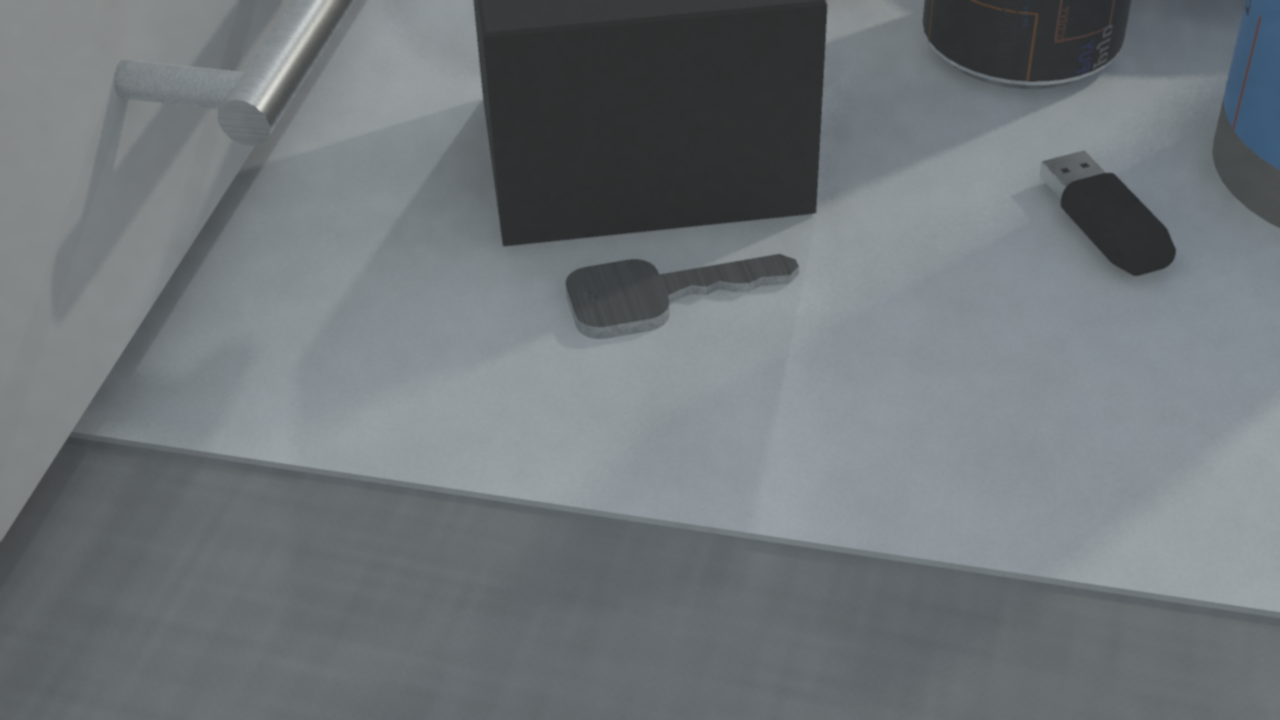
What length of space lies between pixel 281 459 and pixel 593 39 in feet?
0.37

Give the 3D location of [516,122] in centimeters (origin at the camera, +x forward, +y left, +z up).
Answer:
(40.2, 2.7, 5.3)

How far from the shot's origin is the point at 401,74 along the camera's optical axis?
48.1 centimetres

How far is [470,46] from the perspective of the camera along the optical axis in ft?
1.61

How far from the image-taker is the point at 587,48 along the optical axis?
39.2cm

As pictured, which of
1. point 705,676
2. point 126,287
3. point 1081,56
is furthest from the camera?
point 1081,56

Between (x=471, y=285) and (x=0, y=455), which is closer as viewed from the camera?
(x=0, y=455)

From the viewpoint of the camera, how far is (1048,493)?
1.195 feet

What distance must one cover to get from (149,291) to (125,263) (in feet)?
0.05

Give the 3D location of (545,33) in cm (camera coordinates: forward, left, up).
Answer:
(38.8, 2.0, 7.0)

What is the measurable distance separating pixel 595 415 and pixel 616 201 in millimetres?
61

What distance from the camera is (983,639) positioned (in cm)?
33.9

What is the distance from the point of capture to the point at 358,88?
476mm

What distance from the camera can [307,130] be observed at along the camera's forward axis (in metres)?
0.46

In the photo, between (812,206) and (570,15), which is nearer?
(570,15)

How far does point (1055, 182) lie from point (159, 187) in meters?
0.21

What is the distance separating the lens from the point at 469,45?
1.609 ft
